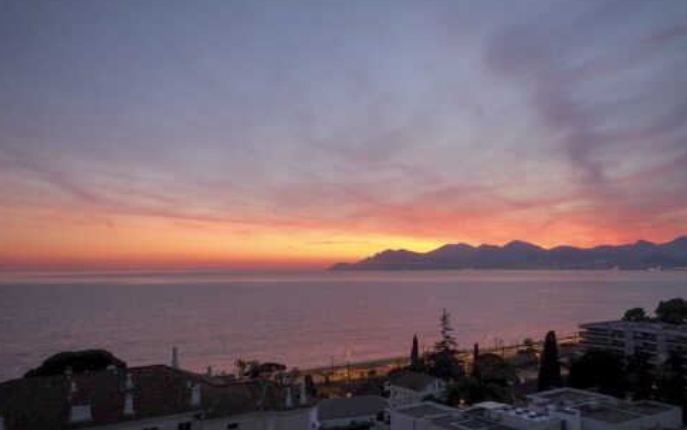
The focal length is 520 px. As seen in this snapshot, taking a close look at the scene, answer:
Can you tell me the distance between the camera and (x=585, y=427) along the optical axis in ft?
97.0

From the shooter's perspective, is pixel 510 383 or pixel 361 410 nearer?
pixel 361 410

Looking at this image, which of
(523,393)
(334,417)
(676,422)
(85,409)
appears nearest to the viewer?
(85,409)

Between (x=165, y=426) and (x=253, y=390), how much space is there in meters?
4.84

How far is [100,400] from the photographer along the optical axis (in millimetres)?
24962

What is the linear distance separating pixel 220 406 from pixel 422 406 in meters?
15.5

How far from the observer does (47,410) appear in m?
23.4

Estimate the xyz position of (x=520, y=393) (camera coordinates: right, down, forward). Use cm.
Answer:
(2138, 2172, 6116)

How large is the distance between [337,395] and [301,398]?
40330mm

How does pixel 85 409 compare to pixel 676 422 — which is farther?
pixel 676 422

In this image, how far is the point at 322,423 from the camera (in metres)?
50.7

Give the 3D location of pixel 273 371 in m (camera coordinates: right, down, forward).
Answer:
(-10.62, 23.92, 78.89)

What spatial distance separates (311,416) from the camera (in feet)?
91.9

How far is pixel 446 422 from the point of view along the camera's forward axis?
3053 cm

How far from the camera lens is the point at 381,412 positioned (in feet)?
162

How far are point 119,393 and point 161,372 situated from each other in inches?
118

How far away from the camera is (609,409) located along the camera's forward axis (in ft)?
106

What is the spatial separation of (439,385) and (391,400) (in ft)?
19.5

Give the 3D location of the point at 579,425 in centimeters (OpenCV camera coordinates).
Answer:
(1372, 1224, 2914)

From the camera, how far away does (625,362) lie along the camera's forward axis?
64.7 m

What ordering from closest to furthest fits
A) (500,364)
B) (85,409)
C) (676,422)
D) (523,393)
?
1. (85,409)
2. (676,422)
3. (523,393)
4. (500,364)

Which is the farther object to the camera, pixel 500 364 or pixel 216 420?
pixel 500 364

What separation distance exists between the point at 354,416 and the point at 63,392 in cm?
3287
